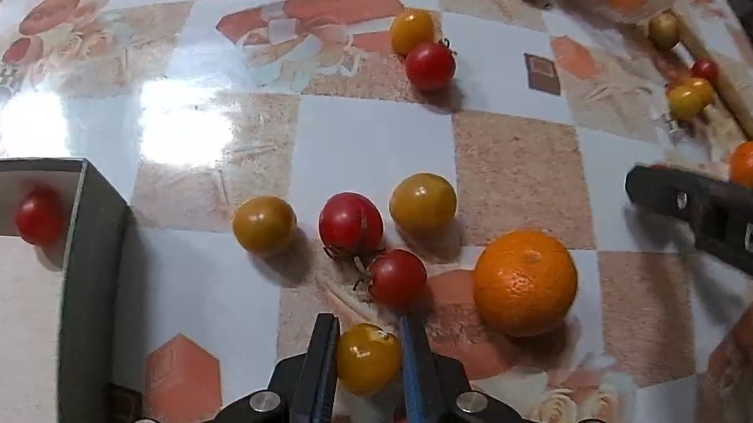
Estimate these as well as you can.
Q1. In physical terms, which is narrower: the red tomato located at column 396, row 272 or the orange located at column 526, row 281?
A1. red tomato

Q2. Relative to the red tomato located at column 396, row 272, tell me if the orange located at column 526, row 281 is right or left in the image.
A2. right

Q3. In the wrist camera image, does the yellow tomato located at column 367, row 351 need to be moved right or left to be at the orange located at column 526, row 281?
A3. right

Q4. Up or down in the image: which way must the yellow tomato located at column 367, row 351 move to reach the orange located at column 526, row 281?
A4. up

Q5. When the red tomato located at column 396, row 272 is moved to the yellow tomato located at column 367, row 351, is the motion up or down in the image?
A5. down

